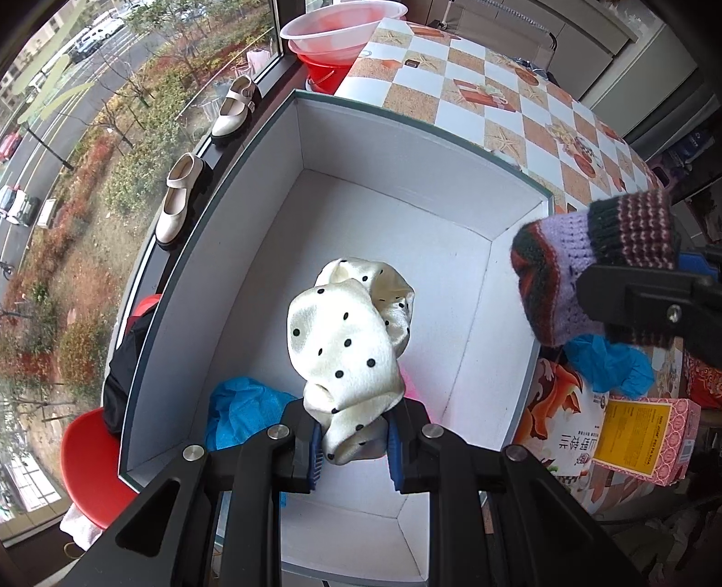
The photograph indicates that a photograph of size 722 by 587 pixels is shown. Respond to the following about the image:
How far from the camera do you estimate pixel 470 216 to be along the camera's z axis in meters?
0.232

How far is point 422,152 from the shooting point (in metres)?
0.185

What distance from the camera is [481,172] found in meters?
0.178

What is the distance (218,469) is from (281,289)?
17.2 centimetres

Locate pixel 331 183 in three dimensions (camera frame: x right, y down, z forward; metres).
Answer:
(-0.027, -0.103, 0.249)

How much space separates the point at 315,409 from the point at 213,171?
77.3 centimetres

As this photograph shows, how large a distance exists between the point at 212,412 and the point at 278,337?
3.13 inches

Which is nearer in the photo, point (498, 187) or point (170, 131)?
point (498, 187)

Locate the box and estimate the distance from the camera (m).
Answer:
(406, 192), 0.237 m

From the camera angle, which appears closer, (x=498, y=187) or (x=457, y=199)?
(x=498, y=187)

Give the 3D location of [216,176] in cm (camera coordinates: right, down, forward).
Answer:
(-39.5, -32.9, 65.3)

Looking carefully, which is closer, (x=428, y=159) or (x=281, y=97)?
(x=428, y=159)

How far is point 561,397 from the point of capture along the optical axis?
164mm

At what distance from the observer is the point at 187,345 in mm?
155

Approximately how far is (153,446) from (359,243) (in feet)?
0.739

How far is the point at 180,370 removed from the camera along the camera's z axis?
15.2 cm

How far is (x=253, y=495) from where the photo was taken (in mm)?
49

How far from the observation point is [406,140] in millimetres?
179
